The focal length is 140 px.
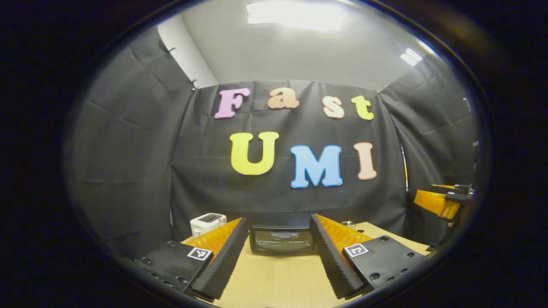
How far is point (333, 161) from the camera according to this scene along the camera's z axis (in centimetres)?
91.1

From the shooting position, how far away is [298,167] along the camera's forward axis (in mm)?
913

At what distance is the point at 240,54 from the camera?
191.8cm

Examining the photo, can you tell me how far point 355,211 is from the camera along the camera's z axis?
30.84 inches

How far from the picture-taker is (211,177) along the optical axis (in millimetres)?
906

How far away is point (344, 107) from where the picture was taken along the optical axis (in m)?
1.053

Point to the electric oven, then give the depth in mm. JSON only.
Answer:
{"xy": [282, 240], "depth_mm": 496}

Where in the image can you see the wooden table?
(278, 280)

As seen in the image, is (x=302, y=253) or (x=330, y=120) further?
(x=330, y=120)

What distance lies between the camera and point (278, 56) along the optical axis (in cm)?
197.0

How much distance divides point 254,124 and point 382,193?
121.4cm

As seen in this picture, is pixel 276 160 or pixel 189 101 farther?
pixel 189 101

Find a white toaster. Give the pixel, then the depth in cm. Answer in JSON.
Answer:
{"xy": [207, 222], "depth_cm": 56.7}

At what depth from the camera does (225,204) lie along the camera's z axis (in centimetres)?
86.3

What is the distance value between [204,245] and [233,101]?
1289mm

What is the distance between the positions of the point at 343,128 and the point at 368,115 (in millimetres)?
386

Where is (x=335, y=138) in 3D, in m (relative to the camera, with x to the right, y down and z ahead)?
(0.471, -0.157, 0.967)

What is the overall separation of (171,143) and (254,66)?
2.419m

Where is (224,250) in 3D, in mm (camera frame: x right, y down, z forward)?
(-36, 79, 73)

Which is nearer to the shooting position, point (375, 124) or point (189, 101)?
point (375, 124)
